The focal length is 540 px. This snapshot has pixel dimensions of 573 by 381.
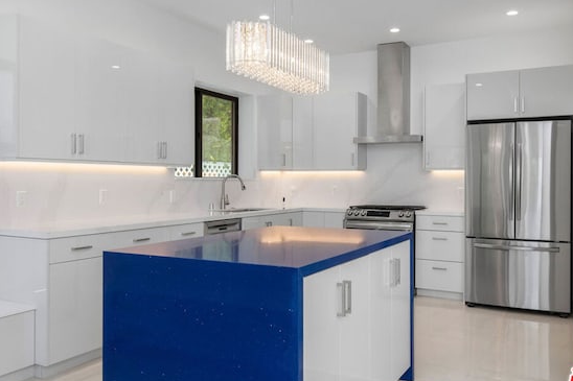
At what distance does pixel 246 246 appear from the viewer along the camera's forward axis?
260 centimetres

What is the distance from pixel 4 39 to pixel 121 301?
6.98 ft

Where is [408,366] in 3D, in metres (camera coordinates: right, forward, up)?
(0.74, 3.29, -1.07)

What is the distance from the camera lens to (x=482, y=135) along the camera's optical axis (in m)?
5.15

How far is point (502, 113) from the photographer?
514 centimetres

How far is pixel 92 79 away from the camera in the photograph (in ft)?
13.0

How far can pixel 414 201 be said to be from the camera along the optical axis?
6.23m

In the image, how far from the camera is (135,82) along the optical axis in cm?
433

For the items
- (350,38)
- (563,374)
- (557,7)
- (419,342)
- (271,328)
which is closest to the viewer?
(271,328)

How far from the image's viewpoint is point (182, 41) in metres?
5.23

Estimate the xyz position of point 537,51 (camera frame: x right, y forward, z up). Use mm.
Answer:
(2619, 5578, 1449)

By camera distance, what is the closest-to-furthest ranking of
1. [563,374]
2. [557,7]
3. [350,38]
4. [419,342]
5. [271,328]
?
[271,328]
[563,374]
[419,342]
[557,7]
[350,38]

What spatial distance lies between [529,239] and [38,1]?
4.57 metres

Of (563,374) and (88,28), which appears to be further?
(88,28)

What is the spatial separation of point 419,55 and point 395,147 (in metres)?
1.09

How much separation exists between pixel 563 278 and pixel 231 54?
3767 mm

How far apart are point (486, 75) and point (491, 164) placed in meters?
0.88

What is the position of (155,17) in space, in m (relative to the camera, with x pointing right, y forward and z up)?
(-1.21, 4.89, 1.59)

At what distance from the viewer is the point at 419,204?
6201 mm

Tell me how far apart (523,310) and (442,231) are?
3.41ft

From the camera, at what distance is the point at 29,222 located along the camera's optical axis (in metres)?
3.86

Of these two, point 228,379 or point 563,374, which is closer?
point 228,379

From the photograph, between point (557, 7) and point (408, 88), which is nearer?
point (557, 7)
